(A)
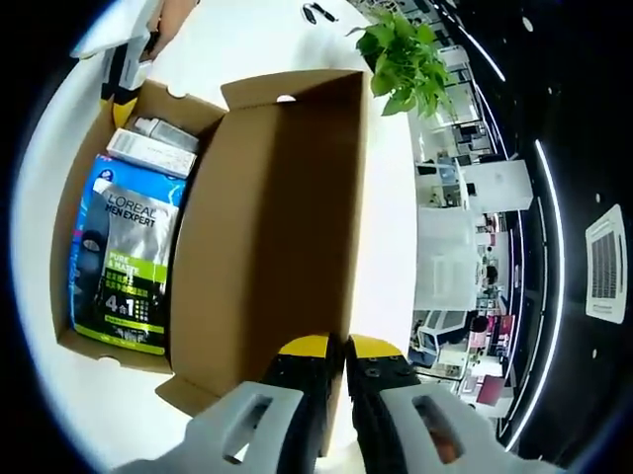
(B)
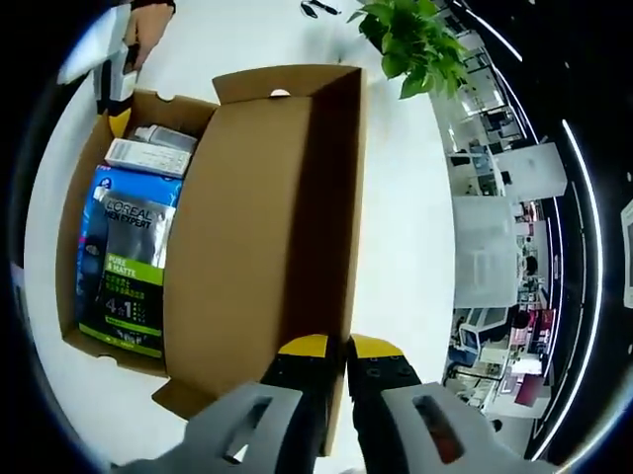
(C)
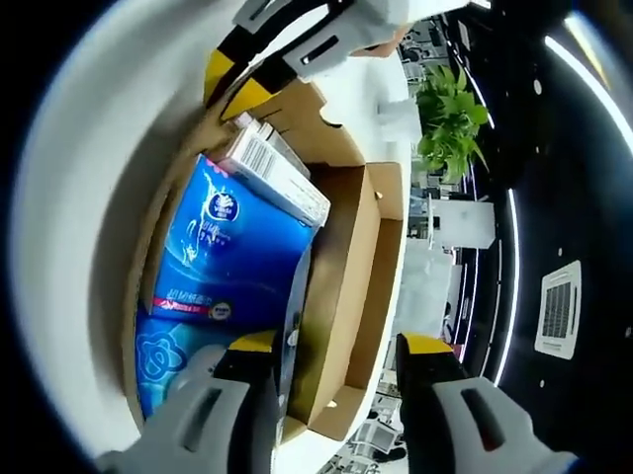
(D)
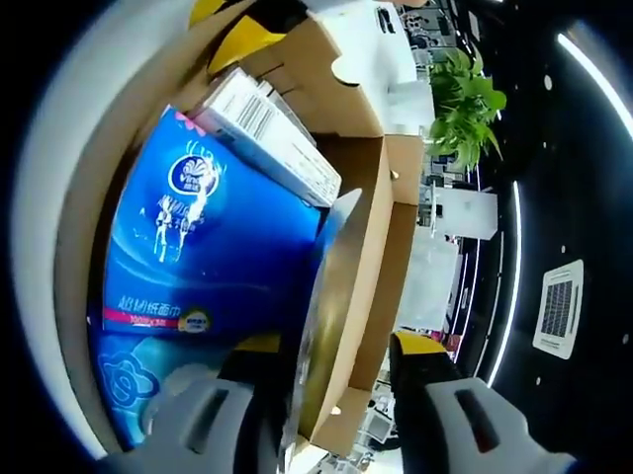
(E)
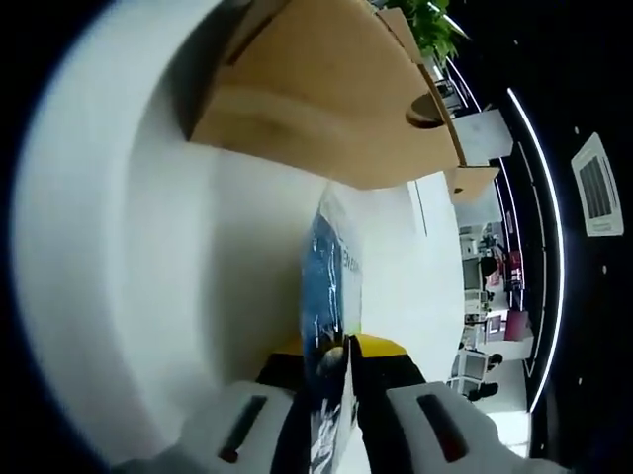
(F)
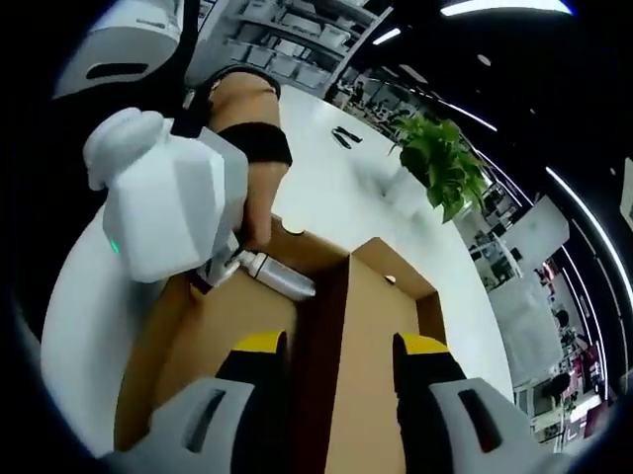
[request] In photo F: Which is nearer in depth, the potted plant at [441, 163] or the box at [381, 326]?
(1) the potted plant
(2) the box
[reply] 2
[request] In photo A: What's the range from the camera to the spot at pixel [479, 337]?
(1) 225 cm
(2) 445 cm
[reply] 1
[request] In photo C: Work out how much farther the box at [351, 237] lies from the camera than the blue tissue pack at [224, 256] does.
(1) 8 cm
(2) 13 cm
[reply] 1
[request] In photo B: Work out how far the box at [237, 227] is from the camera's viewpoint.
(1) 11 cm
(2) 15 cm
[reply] 2
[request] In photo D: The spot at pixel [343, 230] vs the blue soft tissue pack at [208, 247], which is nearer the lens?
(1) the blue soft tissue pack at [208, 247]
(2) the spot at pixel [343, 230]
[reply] 1
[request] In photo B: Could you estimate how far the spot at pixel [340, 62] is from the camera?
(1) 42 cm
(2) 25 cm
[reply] 1
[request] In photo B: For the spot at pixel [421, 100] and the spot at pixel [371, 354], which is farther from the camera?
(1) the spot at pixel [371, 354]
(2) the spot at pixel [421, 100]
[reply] 2
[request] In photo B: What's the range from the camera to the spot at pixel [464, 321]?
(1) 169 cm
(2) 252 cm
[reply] 1
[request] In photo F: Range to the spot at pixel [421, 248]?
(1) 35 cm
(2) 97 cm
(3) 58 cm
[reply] 3
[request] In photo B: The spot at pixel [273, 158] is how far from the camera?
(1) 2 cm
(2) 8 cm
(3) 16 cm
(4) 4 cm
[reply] 3
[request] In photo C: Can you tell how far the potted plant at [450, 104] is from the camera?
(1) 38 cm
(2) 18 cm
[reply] 1
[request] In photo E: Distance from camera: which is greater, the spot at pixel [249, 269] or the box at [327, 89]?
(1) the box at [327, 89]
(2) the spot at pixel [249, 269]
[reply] 2
